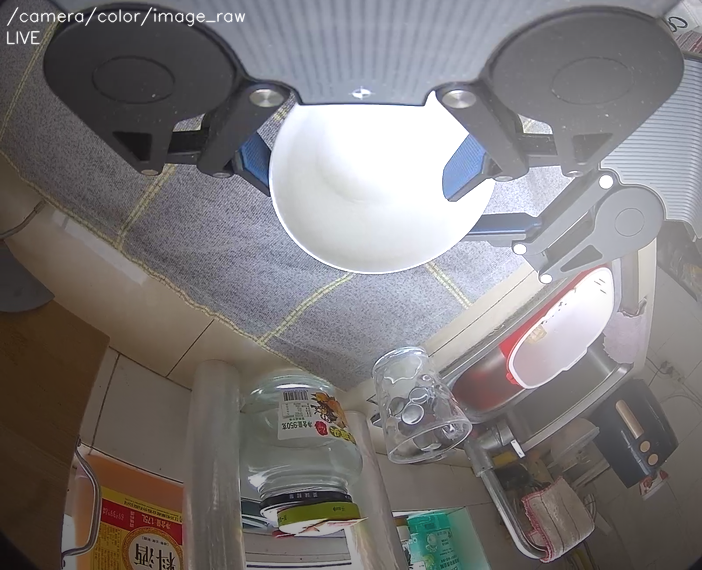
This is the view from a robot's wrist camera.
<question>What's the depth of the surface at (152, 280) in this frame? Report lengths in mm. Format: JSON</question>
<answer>{"value_mm": 216}</answer>
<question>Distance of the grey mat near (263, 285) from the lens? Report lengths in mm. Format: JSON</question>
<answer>{"value_mm": 239}</answer>
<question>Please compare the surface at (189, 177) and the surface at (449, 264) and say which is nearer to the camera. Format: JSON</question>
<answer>{"value": "surface at (189, 177)"}</answer>
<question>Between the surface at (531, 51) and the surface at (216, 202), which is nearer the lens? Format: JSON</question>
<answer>{"value": "surface at (531, 51)"}</answer>
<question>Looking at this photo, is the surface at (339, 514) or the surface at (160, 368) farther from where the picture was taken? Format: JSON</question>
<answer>{"value": "surface at (160, 368)"}</answer>
